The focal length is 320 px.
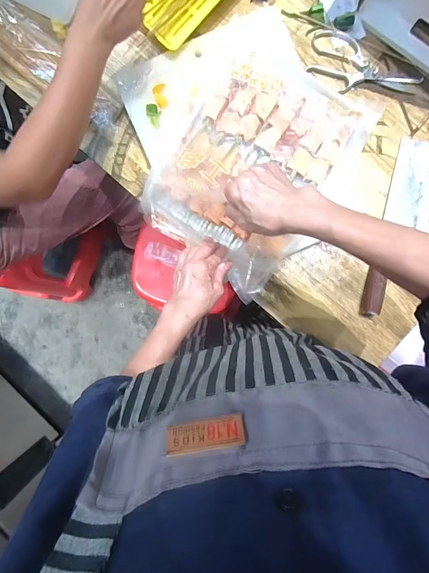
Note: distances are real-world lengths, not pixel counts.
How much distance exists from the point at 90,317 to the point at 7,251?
598 mm

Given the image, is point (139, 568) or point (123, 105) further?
point (123, 105)

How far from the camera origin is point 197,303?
1.464ft

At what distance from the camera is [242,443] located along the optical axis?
0.195 meters

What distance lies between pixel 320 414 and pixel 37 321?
1272 mm

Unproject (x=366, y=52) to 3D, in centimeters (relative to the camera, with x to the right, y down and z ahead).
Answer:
(25.6, -39.4, 54.3)

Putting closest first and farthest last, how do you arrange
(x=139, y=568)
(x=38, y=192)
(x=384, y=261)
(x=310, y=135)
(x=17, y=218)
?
(x=139, y=568) → (x=384, y=261) → (x=38, y=192) → (x=310, y=135) → (x=17, y=218)

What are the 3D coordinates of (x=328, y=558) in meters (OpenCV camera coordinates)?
(0.049, 0.118, 0.135)

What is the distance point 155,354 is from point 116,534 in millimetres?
236

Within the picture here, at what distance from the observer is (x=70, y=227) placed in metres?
0.690

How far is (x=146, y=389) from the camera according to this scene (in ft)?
0.889

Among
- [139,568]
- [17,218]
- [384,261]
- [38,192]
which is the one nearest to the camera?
[139,568]

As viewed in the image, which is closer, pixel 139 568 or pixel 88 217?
pixel 139 568

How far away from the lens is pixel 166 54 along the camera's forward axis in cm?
53.5

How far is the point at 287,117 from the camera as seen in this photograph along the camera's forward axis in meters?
0.512

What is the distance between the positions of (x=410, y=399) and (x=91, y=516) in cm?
21.2

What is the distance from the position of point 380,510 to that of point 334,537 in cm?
2.8

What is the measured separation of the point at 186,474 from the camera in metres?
0.186

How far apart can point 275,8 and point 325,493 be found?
0.690 metres

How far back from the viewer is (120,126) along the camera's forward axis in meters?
0.558

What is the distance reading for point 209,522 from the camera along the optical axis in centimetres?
16.3

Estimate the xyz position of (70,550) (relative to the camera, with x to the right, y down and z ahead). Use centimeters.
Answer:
(-7.7, 14.1, 16.6)

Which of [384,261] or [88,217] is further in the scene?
[88,217]
